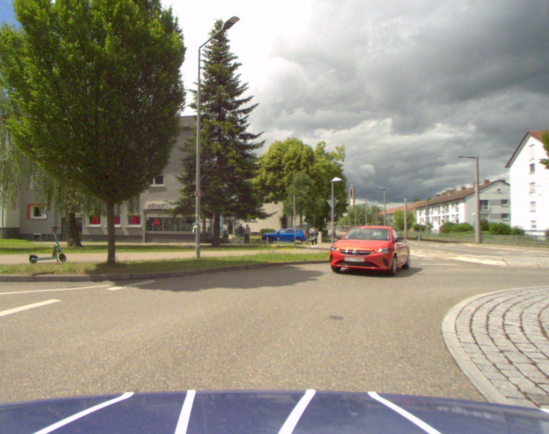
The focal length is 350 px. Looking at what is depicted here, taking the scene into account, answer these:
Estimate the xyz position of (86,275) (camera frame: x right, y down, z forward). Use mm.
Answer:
(-5128, 1603, 8699)

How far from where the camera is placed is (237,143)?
24384mm

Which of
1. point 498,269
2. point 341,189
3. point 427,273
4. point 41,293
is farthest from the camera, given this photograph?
point 341,189

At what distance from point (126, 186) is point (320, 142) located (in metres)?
58.9

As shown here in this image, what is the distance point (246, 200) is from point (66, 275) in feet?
51.5

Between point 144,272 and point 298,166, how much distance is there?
39619 millimetres

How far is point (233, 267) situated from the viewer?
11.1 meters

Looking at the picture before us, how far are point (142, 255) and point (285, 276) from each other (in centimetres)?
781

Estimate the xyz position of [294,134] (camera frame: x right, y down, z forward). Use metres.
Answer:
(2.02, -11.46, 50.97)

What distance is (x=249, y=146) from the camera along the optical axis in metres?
23.8

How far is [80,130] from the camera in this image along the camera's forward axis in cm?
753

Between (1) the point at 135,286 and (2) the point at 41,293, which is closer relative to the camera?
(2) the point at 41,293

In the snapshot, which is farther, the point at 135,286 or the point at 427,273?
the point at 427,273

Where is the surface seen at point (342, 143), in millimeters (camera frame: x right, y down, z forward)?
(10876, -13020, 66835)

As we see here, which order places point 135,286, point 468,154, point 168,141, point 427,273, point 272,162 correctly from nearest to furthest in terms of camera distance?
point 135,286 < point 168,141 < point 427,273 < point 468,154 < point 272,162

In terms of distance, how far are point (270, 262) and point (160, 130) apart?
5.77 metres

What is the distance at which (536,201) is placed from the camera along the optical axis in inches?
2344

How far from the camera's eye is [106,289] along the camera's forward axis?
25.9 feet

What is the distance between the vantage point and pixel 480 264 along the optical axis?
16.2m

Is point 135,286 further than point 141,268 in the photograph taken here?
No

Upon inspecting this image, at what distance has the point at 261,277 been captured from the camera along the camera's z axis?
384 inches

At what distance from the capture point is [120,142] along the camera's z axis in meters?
8.84

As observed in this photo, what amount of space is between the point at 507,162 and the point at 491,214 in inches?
722
